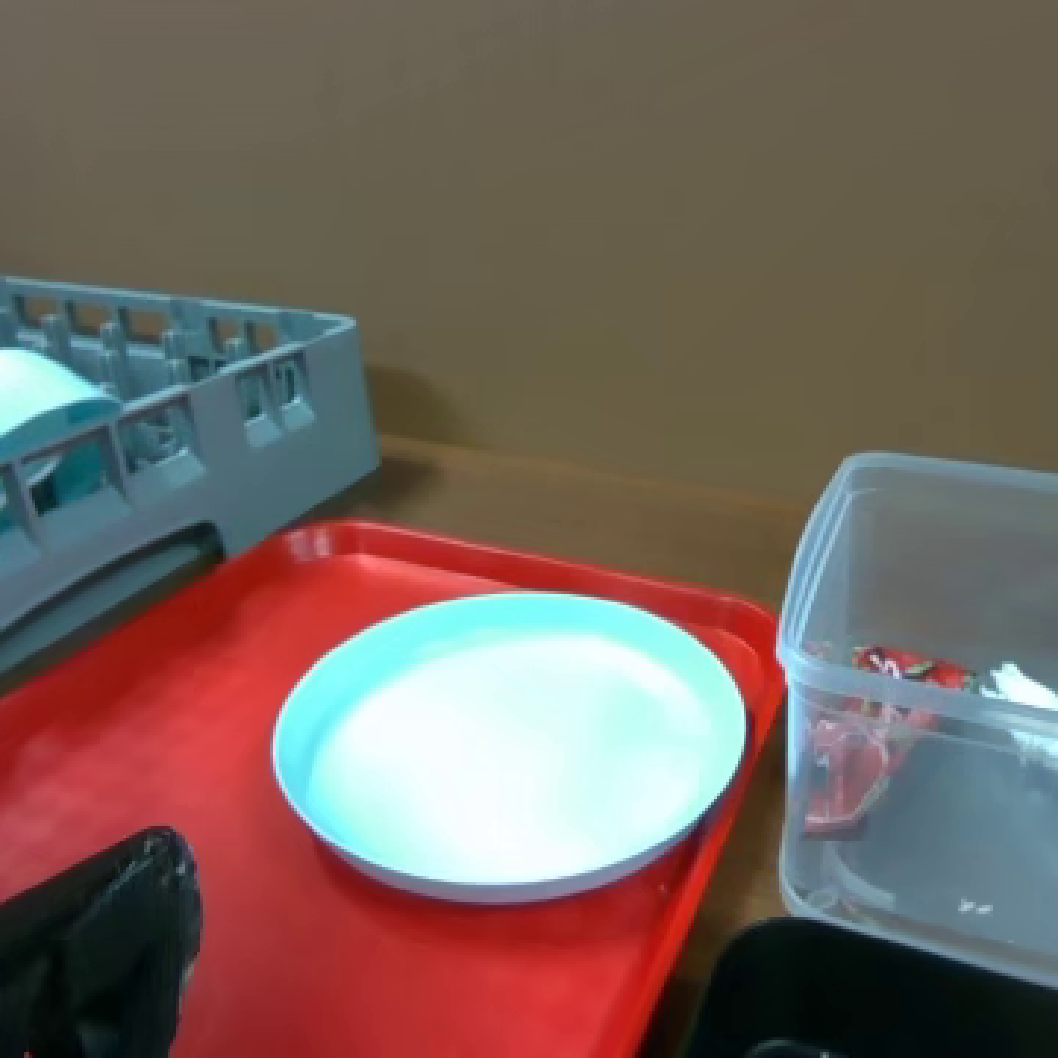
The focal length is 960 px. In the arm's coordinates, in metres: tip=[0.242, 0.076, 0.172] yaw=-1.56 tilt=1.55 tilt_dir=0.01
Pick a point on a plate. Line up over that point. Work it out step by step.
Plate: pixel (509, 736)
Spot straight below the gripper: below the picture
Gap right in the picture ≈ -0.055 m
Gap up in the picture ≈ 0.249 m
Picture right, in the arm's axes = (cos(yaw), sin(yaw)) = (cos(-1.56), sin(-1.56)) = (0.011, -1.000)
Picture up, in the arm's axes = (-sin(yaw), cos(yaw)) = (1.000, 0.011)
Move = gap right · picture right + gap up · picture up = -0.055 · (0.011, -1.000) + 0.249 · (1.000, 0.011) = (0.248, 0.058) m
Target = tip + move = (0.242, 0.076) + (0.248, 0.058) = (0.490, 0.134) m
Length of the move = √(0.248² + 0.058²) = 0.255 m
Already lined up (within 0.02 m)? 0.255 ≥ 0.02, so no
